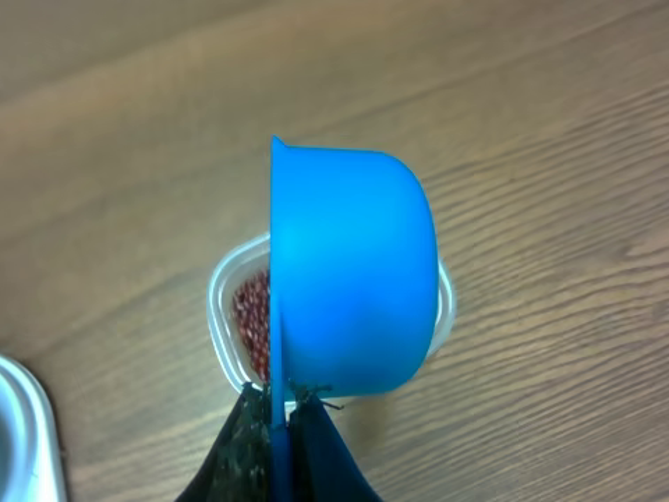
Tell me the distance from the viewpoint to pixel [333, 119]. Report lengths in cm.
The depth is 42.9 cm.

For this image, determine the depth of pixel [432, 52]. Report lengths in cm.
Roughly 45.4 cm.

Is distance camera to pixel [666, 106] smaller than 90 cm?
yes

